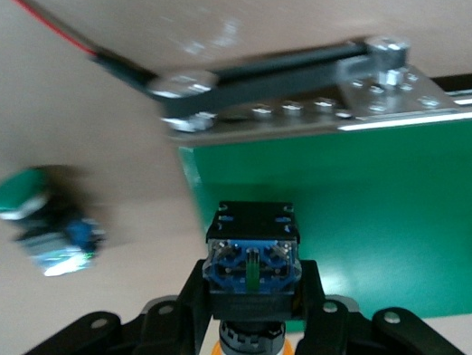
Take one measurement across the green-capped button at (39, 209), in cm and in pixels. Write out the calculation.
Real size ~ 8.3 cm
Endpoints: (21, 170), (69, 272)
Size in the image = sqrt((69 - 21)**2 + (272 - 170)**2) = 113 px
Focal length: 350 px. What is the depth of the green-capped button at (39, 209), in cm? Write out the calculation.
Depth = focal length * real size / size in the image = 350 * 8.3 / 113 = 25.7 cm
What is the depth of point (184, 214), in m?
0.271
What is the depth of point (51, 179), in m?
0.253
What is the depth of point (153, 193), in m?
0.261
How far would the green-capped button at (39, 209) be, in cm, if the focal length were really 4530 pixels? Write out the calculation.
Depth = focal length * real size / size in the image = 4530 * 8.3 / 113 = 332.7 cm
